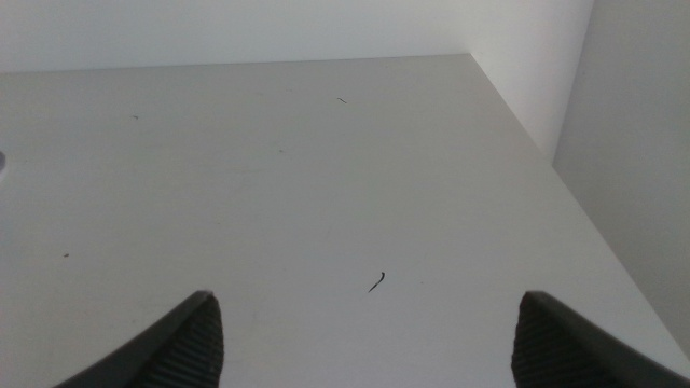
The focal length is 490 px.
Question: Determine whether point [569, 280] is located at a distance greater than 15 cm from the camera. Reply YES or NO.
Answer: YES.

Question: Point [450, 190] nearer to the lens than point [666, 141]? Reply YES or NO.
Answer: YES.

Question: From where this photo was taken, how far away is point [153, 123]? Tell me briefly.
Answer: Point [153, 123] is at a depth of 49.8 cm.

Question: Find the depth of point [674, 161]. Tell me briefly.
Answer: The camera is separated from point [674, 161] by 49.5 cm.

Question: depth of point [640, 213]
Tell me briefly.
Answer: By my estimate, point [640, 213] is 55.0 cm from the camera.

Question: How long would a straight line from point [153, 123] to point [569, 280] be? Tell me briefly.
Answer: From point [153, 123] to point [569, 280] it is 40.6 cm.

Question: What depth would a depth sensor at the camera report for point [502, 206]? Tell me briefly.
Answer: The scene depth at point [502, 206] is 38.1 cm.

Question: distance between point [666, 141] and point [502, 206]? Use a full sentence.
Answer: The segment joining point [666, 141] and point [502, 206] has a length of 24.9 cm.

